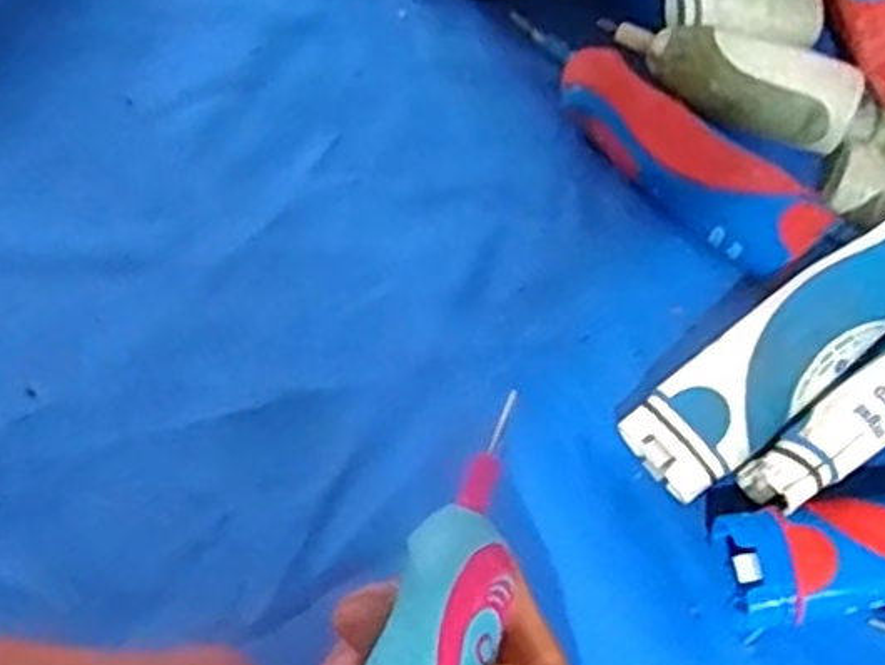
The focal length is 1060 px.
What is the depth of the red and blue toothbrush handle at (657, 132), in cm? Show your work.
Edges: (511, 16), (827, 243)
Actual size: about 14.4 cm
Size in pixels = sqrt((827 - 511)^2 + (243 - 16)^2) = 389 px
Depth = focal length * actual size / size in pixels = 1060 * 14.4 / 389 = 39.2 cm
